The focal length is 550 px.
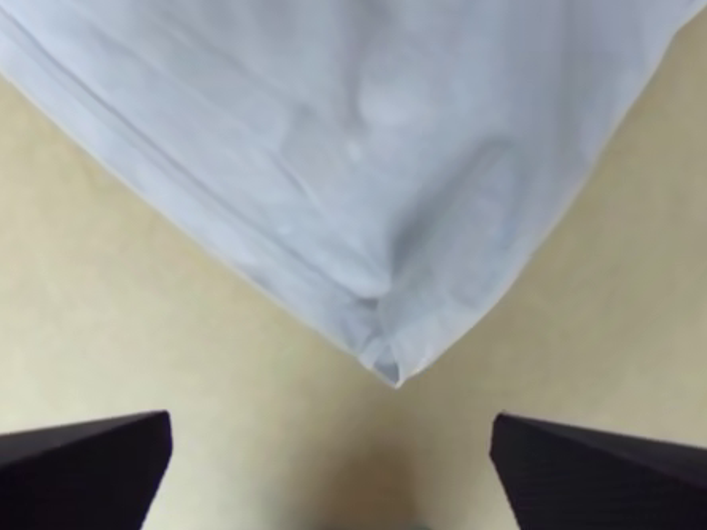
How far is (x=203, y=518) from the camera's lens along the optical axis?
213mm

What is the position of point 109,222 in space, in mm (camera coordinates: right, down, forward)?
(-89, -16, 188)

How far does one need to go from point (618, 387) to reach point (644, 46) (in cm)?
14.7

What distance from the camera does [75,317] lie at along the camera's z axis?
19.3 centimetres

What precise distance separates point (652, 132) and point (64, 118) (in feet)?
0.759

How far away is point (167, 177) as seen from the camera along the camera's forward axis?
0.187 m

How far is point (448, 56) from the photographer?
188 mm

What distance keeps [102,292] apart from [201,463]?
3.16 inches

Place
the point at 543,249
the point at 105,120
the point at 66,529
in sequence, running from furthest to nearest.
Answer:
the point at 543,249 → the point at 105,120 → the point at 66,529

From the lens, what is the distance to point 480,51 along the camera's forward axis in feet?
0.620

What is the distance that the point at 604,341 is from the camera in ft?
0.705

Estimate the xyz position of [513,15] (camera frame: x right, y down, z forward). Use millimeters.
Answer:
(61, -95, 187)

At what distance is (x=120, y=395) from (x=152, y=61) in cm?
12.9

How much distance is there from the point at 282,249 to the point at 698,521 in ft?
0.539

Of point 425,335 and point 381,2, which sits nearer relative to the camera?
point 381,2

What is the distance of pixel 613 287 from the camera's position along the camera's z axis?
0.693 feet

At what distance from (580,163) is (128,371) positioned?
0.194m

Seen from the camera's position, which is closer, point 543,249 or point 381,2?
point 381,2

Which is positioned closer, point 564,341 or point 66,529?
point 66,529

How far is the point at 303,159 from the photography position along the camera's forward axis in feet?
0.626

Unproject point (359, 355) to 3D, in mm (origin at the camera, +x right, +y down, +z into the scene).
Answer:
(2, 34, 206)

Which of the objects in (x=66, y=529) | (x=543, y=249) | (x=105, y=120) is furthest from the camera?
(x=543, y=249)

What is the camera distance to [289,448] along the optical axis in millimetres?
211
